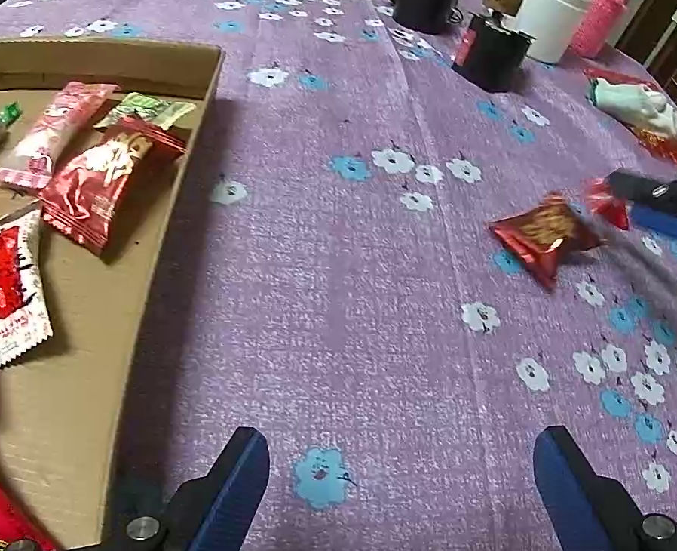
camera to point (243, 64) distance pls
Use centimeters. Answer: 30.2
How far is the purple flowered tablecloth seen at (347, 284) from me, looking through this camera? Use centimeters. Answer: 20.9
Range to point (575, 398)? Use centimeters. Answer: 19.7
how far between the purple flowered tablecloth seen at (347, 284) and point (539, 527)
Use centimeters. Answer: 13.4
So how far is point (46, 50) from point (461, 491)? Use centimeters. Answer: 33.3
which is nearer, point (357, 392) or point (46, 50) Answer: point (357, 392)
